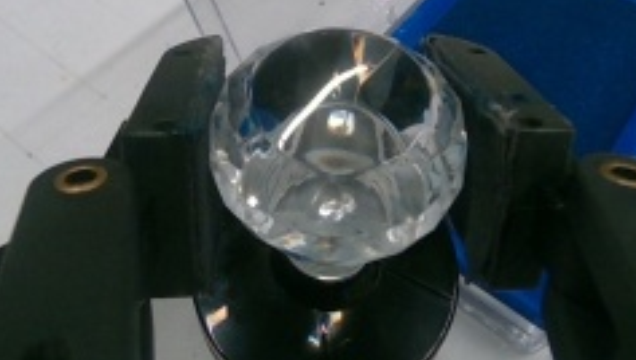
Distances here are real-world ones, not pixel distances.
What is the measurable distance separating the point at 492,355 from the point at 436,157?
0.085 m

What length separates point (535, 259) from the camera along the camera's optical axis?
91mm

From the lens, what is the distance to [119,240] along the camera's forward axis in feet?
0.218

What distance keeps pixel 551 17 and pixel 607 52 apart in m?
0.021

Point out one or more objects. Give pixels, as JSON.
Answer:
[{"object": "faceted clear knob", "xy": [336, 146]}]

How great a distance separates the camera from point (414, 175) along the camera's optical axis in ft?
0.290

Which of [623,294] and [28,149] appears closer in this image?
[623,294]

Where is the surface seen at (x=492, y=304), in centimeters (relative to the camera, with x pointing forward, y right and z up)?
(15.1, 4.3, -3.1)

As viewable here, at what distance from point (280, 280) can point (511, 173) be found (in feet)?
0.152

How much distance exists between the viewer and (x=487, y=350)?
0.156 metres

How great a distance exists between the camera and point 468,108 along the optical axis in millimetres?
93

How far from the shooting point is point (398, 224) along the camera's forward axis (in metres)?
0.087

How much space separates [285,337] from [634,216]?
2.39 inches

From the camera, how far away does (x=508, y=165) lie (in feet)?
0.274

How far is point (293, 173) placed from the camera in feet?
0.285

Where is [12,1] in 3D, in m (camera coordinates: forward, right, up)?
(0.211, -0.117, 0.068)

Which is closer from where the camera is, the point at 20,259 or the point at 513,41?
the point at 20,259
